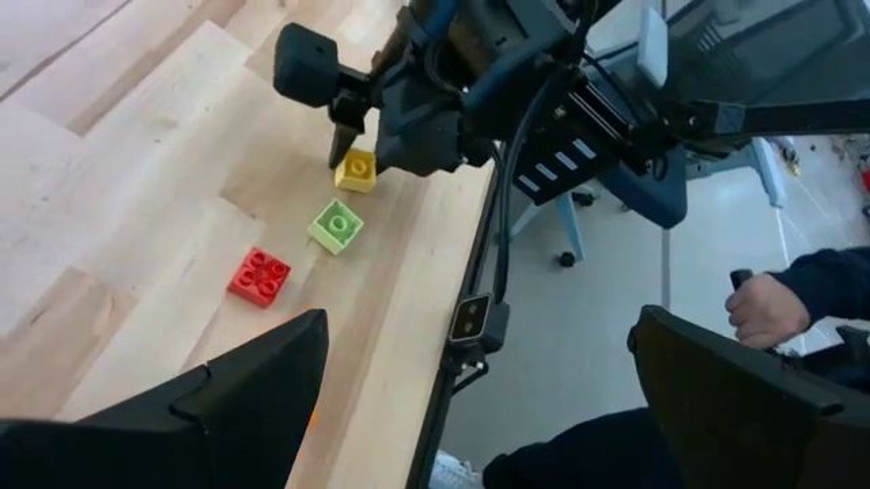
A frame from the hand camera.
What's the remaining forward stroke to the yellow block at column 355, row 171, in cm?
28.8 centimetres

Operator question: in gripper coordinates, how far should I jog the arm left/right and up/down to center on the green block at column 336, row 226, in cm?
Left by 9.6 centimetres, then down by 5.2 centimetres

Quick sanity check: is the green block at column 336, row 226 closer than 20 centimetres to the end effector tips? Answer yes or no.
No

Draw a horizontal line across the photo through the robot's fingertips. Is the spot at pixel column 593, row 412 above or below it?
Below

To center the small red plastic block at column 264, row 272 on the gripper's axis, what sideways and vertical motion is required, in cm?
Left by 13.7 centimetres, then down by 6.9 centimetres

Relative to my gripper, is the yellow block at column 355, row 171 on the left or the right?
Left

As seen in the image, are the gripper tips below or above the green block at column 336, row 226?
Below

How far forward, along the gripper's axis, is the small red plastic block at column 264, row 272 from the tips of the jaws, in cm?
19.5 centimetres

